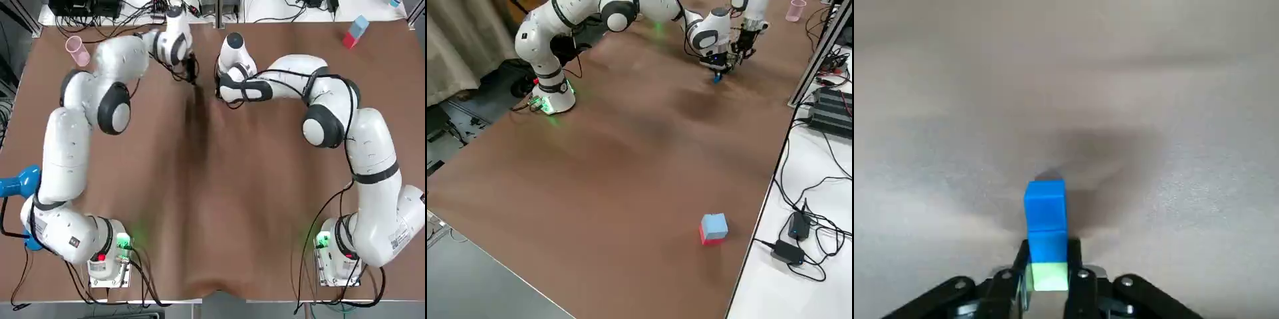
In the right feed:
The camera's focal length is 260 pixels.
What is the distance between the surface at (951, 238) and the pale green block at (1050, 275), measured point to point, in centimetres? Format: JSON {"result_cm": 7.2}
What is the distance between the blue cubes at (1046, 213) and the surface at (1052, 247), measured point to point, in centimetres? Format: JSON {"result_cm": 1.9}
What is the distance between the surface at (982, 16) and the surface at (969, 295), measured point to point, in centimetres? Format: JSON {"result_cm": 12.3}
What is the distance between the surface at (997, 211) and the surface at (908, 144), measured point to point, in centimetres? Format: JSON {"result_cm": 6.3}
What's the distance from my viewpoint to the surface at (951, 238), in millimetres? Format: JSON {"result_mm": 161}
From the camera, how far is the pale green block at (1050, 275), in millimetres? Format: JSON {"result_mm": 132}
